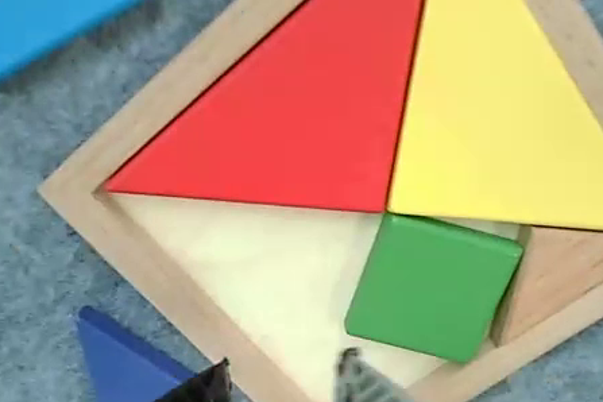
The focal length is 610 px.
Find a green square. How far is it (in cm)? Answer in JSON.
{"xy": [435, 278], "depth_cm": 15.6}
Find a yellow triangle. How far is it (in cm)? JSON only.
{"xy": [503, 143], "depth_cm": 14.2}
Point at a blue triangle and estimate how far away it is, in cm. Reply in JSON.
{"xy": [42, 7], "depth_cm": 13.3}
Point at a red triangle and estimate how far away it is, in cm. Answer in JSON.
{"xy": [297, 128], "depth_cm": 14.1}
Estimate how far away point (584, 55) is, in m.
0.135
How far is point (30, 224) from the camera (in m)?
0.162
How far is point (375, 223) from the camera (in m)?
0.158
